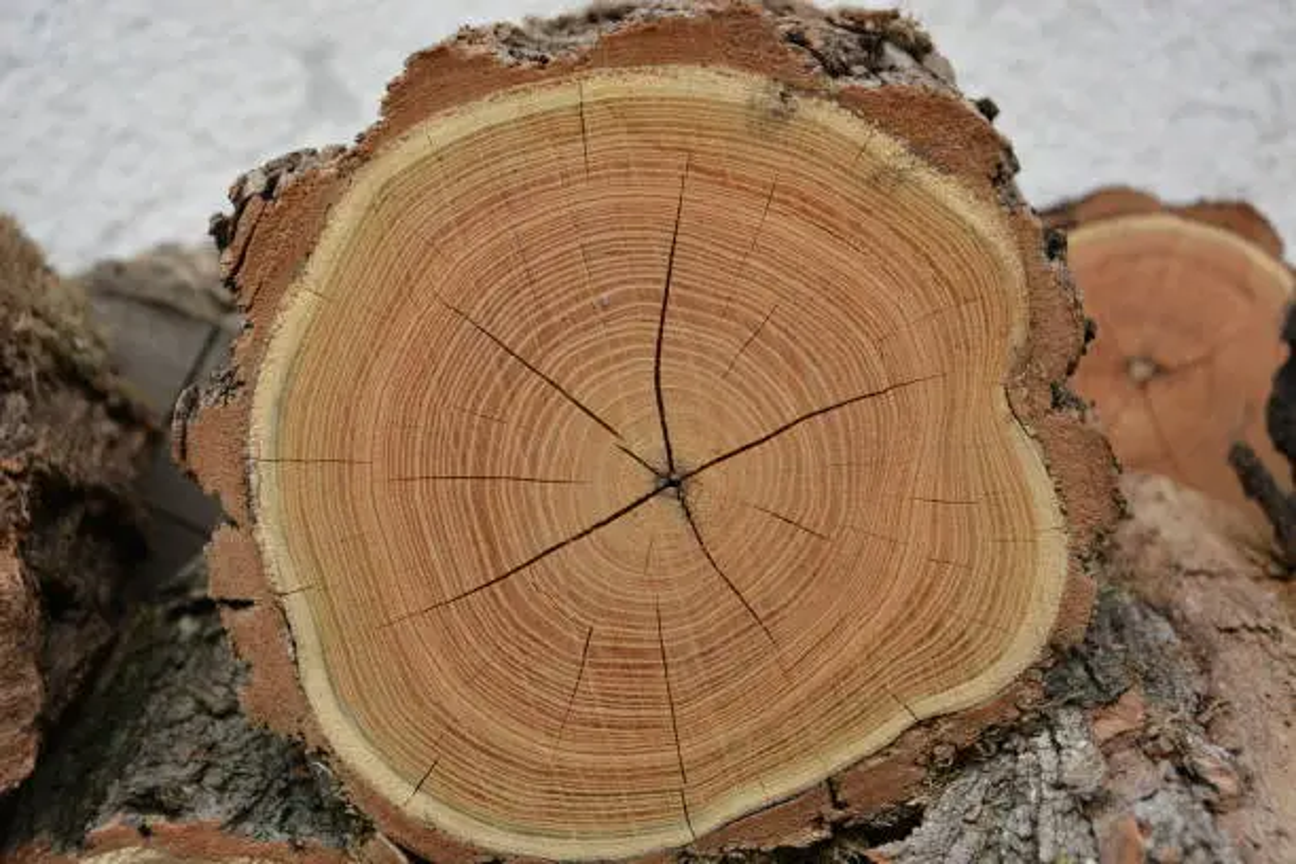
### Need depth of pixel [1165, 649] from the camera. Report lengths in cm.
55.0

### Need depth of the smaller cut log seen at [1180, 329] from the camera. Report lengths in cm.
67.3

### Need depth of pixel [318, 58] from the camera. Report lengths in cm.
77.9

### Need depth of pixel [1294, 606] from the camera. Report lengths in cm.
57.6

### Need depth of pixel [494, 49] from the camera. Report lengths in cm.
49.4

